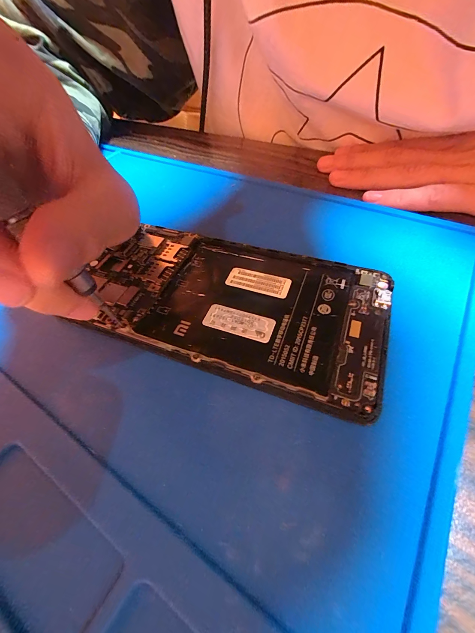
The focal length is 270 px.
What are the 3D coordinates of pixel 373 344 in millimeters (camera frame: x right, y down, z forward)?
(52, 11, 104)

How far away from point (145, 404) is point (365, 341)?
3.46 inches

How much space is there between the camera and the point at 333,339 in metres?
0.107

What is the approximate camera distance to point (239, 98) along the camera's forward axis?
233 millimetres

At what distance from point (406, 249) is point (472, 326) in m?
0.058

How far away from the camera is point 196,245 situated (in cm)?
14.9

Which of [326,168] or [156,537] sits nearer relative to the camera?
[156,537]

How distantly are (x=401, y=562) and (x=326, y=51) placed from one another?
0.236 metres

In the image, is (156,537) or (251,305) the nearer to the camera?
(156,537)

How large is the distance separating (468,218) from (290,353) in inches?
5.66

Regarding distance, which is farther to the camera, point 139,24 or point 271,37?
point 139,24

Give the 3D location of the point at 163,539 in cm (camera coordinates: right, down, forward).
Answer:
(-2.1, 6.4, 7.7)

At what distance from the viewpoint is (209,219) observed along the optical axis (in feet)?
0.558

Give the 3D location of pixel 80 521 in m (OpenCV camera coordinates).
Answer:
(-0.047, 0.061, 0.080)

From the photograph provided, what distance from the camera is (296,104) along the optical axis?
0.628 ft

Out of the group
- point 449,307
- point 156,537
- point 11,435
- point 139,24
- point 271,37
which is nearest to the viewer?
point 156,537

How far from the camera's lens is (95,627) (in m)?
0.067

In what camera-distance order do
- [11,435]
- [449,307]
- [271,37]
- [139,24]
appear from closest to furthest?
[11,435], [449,307], [271,37], [139,24]

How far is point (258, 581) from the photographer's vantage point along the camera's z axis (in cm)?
7.0

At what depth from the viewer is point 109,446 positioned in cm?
9.4

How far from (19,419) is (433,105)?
243 millimetres

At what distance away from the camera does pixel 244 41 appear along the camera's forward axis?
0.205 meters
